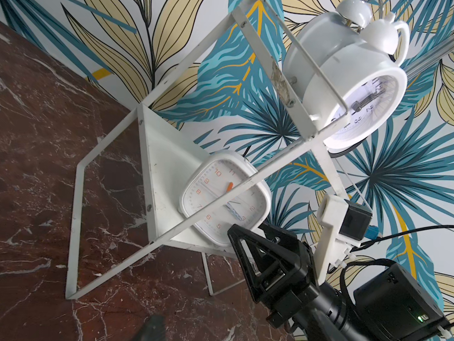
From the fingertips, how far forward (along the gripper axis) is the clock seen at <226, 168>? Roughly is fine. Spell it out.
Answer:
Seventeen centimetres
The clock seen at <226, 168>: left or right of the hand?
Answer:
Left
